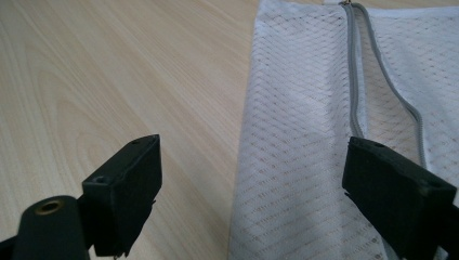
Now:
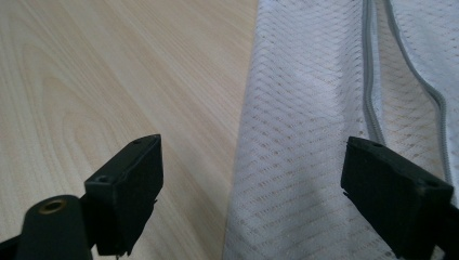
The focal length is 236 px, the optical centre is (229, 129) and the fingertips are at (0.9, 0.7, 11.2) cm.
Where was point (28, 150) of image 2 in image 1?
[45, 168]
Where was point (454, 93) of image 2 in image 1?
[431, 109]
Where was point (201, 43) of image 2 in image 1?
[203, 67]
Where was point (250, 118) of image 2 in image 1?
[249, 135]
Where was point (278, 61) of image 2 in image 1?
[273, 82]
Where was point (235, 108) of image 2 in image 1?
[235, 126]
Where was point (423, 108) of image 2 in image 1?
[405, 123]
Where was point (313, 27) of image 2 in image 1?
[304, 50]
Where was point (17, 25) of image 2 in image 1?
[33, 53]
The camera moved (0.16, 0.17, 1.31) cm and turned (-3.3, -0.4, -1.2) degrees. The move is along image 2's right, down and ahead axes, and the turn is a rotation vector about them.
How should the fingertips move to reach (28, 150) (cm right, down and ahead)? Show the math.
In image 1: (45, 168)
Lens distortion: small
Corrected for the turn = (45, 168) rotated by (3.3, 0.4, 1.2) degrees = (48, 150)
Disparity in x = 48 − 28 = 20 px
Pixels from centre = 48 − 229 = -181 px
Depth = (focal length × move right − pixels from centre × move ahead) ÷ disparity = (236 × 0.16 − (-181) × 1.31) ÷ 20 = (37.76 − (-237.11)) ÷ 20 = 274.87 ÷ 20 = 13.7 cm
Right of the camera = (x − centre x) × depth ÷ focal length = (28 − 229) × 13.7 ÷ 236 = -11.7 cm
Down from the camera = (y − centre y) × depth ÷ focal length = (150 − 129) × 13.7 ÷ 236 = 1.2 cm
Offset = (right, down, depth) − fingertips = (-11.7, 1.2, 13.7) − (0.9, 0.7, 11.2) = (-12.6, 0.5, 2.5) cm
Between the fingers? no
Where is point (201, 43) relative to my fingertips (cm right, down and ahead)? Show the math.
In image 1: (203, 67)
Lens distortion: small
Corrected for the turn = (203, 67) rotated by (3.3, 0.4, 1.2) degrees = (206, 52)
Disparity in y = 52 − 43 = 9 px, too small to triangulate
Estimated depth ≈ 17.1 cm
Right of the camera = (x − centre x) × depth ÷ focal length = (201 − 229) × 17.1 ÷ 236 = -2.0 cm
Down from the camera = (y − centre y) × depth ÷ focal length = (43 − 129) × 17.1 ÷ 236 = -6.2 cm
Offset = (right, down, depth) − fingertips = (-2.0, -6.2, 17.1) − (0.9, 0.7, 11.2) = (-2.9, -6.9, 5.9) cm
Between the fingers? no
